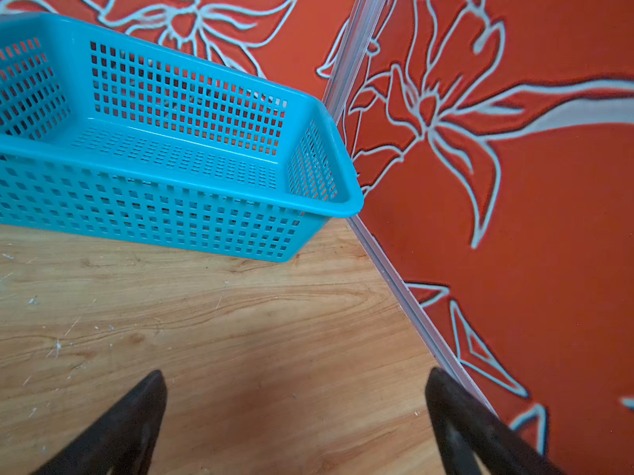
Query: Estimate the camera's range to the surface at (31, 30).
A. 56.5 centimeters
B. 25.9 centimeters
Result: B
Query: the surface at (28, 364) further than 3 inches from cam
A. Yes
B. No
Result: A
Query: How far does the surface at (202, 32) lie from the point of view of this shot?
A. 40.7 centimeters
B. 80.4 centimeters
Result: A
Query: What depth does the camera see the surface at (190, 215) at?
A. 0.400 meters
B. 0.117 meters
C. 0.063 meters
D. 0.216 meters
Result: D
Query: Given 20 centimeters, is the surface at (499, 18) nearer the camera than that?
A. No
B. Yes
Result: A
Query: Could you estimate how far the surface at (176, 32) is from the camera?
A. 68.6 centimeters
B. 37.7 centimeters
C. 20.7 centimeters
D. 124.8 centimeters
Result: B
